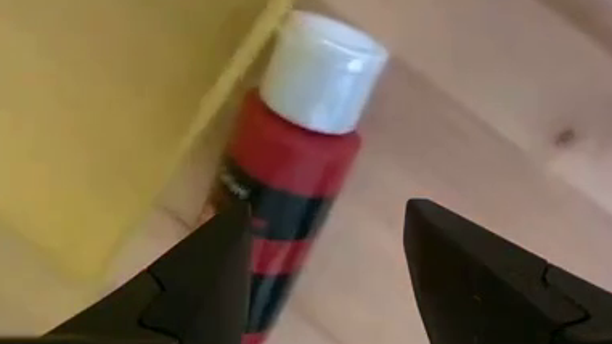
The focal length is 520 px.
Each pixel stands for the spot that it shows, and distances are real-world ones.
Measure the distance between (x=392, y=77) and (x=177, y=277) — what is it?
0.095 m

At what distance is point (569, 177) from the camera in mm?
149

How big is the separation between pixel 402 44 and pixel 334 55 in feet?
0.083

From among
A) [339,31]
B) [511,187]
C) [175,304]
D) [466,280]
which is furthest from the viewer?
[511,187]

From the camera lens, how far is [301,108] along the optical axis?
0.133 meters

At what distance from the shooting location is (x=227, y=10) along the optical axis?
0.148 m

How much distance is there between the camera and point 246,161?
0.141m

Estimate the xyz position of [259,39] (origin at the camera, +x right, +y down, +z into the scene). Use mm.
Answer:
(-14, -39, 150)

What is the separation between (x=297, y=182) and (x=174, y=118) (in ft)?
0.175

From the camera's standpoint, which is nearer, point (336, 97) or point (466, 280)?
point (466, 280)

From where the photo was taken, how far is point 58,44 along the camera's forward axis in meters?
0.165

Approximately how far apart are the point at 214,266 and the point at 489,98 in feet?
0.326

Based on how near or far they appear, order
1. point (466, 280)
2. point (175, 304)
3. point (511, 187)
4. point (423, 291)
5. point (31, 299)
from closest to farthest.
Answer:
point (175, 304) < point (466, 280) < point (423, 291) < point (511, 187) < point (31, 299)

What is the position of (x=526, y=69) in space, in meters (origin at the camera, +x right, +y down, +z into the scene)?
(0.059, -0.027, 0.139)

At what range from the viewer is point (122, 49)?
16.1 cm

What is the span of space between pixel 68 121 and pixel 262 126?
0.082 metres

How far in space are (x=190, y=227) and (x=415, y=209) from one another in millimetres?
97

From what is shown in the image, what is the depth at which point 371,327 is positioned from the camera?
0.610 ft

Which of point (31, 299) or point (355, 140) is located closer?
point (355, 140)

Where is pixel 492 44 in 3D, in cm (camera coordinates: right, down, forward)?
(4.9, -3.4, 13.8)

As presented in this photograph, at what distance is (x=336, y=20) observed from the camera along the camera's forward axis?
0.469 feet

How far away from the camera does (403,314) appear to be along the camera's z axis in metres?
0.181

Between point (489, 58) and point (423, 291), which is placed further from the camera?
point (489, 58)
